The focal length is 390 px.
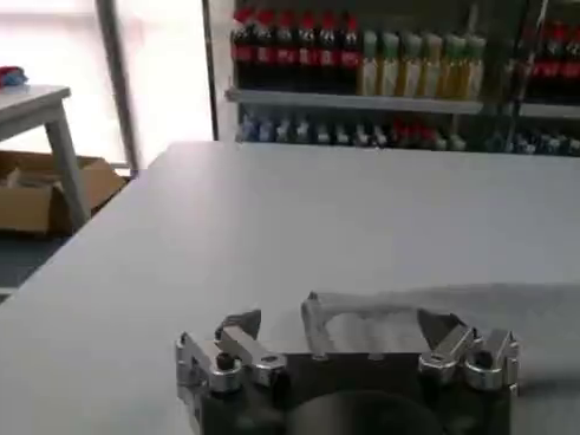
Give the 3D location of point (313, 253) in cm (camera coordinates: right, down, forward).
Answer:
(2.3, 3.5, 37.5)

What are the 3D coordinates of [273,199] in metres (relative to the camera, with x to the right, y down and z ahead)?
(-0.019, -0.022, 0.478)

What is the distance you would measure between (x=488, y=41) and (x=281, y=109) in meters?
0.78

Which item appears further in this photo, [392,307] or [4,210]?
[4,210]

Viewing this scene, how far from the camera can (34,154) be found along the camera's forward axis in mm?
2137

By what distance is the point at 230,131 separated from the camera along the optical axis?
4.794ft

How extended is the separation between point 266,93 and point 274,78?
6.9cm

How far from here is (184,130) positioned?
2.08m

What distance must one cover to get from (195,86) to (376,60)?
3.344 feet

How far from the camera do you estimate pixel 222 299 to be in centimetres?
31.6

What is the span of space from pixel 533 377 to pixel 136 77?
6.948 feet

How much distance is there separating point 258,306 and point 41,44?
2197 mm

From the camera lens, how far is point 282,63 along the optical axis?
1305mm

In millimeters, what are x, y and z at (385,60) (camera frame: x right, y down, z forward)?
(320, -522, 1283)

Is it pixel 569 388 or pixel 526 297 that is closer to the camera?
pixel 569 388

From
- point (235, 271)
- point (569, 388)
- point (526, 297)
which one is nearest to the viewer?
point (569, 388)

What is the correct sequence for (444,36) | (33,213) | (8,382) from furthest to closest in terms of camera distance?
(33,213), (444,36), (8,382)

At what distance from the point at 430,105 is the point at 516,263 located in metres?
1.07

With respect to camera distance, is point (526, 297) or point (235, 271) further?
point (235, 271)

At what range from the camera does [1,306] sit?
30.9 cm

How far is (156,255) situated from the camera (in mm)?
370

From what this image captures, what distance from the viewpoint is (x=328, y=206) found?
46.3 cm

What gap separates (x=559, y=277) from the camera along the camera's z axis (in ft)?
1.11
